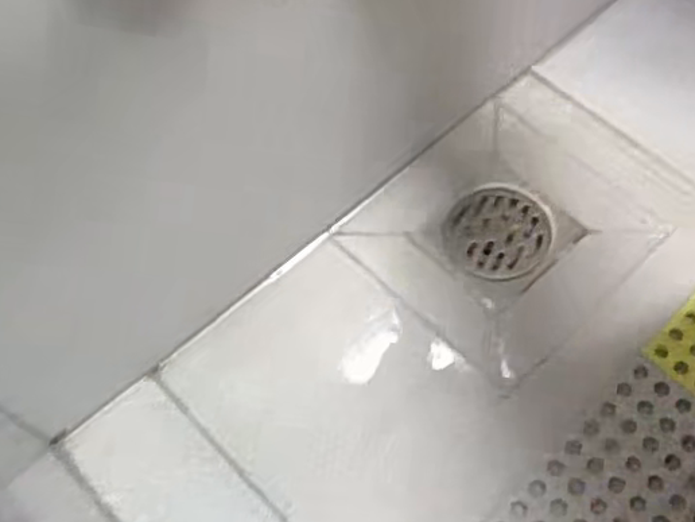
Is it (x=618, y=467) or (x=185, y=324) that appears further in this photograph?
(x=185, y=324)

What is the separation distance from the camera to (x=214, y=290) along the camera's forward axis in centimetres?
65.5

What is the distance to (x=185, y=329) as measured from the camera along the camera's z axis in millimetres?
647

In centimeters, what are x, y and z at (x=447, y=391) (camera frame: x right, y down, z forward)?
(7.2, 9.3, 60.3)

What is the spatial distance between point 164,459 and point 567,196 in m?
0.356

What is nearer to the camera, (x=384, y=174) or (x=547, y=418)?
(x=547, y=418)

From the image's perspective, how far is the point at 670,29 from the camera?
2.424 feet

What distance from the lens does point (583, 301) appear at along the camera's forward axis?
2.050 ft

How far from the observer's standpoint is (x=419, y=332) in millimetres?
632

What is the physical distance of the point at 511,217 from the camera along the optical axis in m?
0.673

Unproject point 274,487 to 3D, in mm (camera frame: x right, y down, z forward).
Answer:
(-46, 150, 586)

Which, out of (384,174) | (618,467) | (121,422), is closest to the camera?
(618,467)

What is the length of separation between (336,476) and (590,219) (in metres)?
0.276

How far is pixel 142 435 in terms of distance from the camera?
2.007 feet

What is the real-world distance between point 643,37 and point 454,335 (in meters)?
0.340

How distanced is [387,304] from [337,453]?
11.8 centimetres

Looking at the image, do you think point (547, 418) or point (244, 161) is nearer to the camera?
point (547, 418)

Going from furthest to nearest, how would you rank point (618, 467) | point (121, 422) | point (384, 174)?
point (384, 174) → point (121, 422) → point (618, 467)

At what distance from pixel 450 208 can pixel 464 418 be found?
0.179m

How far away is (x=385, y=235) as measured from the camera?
67.8cm

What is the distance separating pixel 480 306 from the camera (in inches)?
25.03

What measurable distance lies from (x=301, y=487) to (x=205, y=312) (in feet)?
0.499

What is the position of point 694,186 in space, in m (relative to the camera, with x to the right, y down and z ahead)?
(0.280, -0.060, 0.654)
